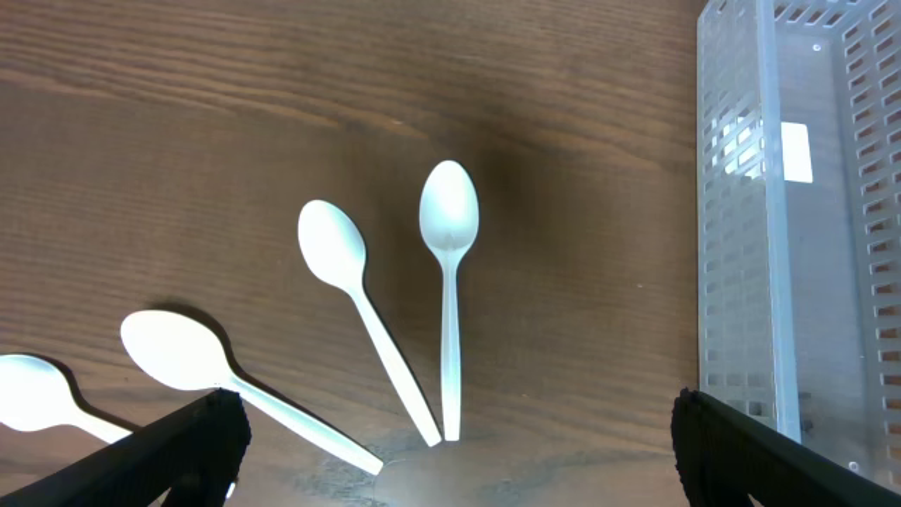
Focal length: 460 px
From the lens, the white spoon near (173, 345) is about 27 centimeters away.
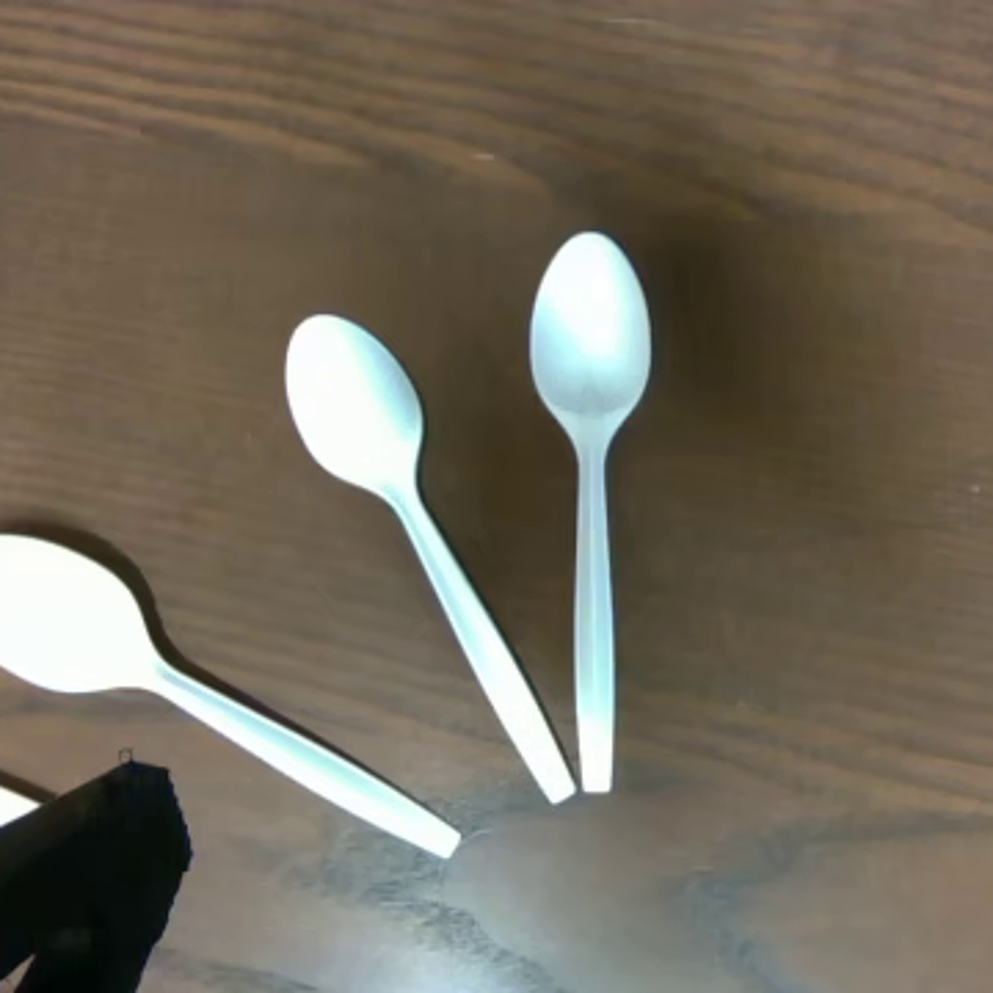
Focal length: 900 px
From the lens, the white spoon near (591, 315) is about 28 centimeters away.
